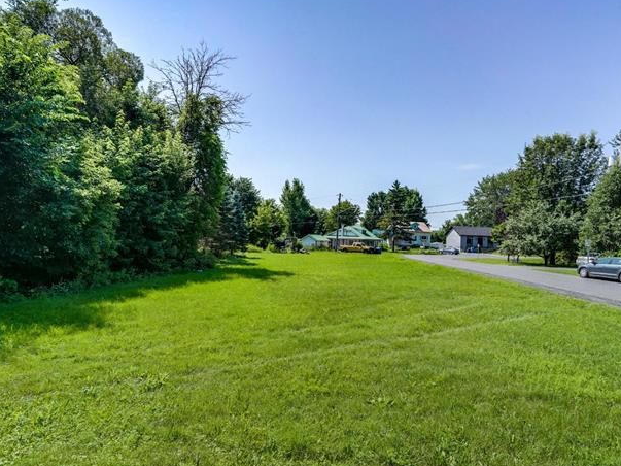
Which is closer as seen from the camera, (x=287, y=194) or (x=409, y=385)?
(x=409, y=385)

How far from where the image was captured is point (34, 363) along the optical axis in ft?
13.9

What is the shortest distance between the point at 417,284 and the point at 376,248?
33181 millimetres

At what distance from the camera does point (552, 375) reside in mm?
4318

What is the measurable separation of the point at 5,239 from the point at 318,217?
62.1 meters

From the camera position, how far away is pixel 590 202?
2518 cm

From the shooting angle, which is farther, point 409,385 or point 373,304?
point 373,304

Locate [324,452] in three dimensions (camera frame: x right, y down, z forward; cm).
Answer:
(12, 180, 268)

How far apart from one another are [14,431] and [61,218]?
7298 mm

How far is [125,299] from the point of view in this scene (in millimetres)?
8367

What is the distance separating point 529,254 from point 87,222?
104ft

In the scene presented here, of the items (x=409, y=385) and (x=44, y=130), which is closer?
(x=409, y=385)

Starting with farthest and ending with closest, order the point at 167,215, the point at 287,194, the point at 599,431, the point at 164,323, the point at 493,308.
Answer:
the point at 287,194
the point at 167,215
the point at 493,308
the point at 164,323
the point at 599,431

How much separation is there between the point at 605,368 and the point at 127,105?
790 inches

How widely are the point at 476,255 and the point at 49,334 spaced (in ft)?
155

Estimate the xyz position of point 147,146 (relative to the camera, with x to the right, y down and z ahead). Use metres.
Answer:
(-7.13, -3.76, 14.26)

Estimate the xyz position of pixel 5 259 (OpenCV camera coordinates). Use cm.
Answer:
(-793, 69, 847)

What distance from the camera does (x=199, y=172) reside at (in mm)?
18120

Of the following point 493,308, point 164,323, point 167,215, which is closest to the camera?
point 164,323

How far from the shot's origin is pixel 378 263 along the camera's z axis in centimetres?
2369

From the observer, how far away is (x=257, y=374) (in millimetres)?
4110

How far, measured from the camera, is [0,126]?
7520mm

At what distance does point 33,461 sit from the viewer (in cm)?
245
